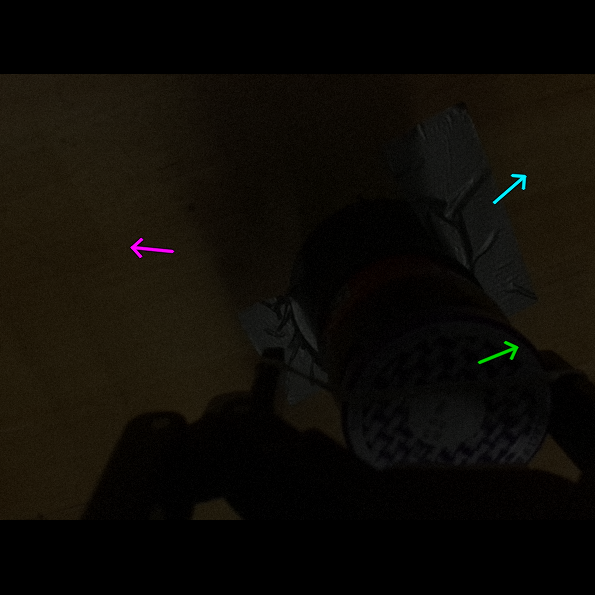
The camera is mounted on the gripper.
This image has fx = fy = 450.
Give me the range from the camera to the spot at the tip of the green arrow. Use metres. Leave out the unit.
0.140
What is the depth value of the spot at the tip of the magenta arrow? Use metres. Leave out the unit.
0.261
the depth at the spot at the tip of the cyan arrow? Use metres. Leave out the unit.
0.245
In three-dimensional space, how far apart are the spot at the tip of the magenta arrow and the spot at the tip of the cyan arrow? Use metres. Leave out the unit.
0.221
